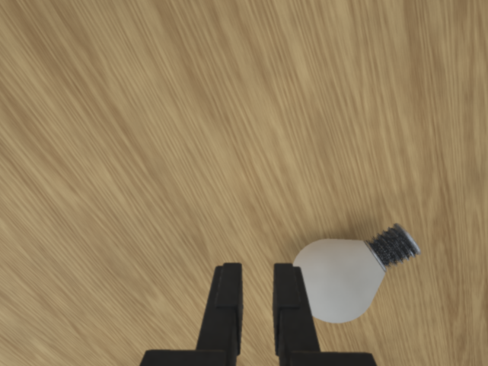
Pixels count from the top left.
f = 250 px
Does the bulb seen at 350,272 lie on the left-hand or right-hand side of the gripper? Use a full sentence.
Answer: To line up with the bulb seen at 350,272, the gripper must shift right.
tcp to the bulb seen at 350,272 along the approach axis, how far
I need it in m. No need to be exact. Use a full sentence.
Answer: The along-axis distance from the fingertips to the bulb seen at 350,272 works out to 0.05m.
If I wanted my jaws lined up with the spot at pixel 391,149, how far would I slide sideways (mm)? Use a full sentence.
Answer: The side offset from the fingertips to the spot at pixel 391,149 works out to 93mm to the right.
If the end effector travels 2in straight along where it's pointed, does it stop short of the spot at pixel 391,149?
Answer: yes
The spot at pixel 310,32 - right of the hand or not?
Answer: yes
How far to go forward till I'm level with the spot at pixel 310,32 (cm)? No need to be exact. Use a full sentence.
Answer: The forward offset of the spot at pixel 310,32 from the gripper's fingertips along the approach axis is 10cm.
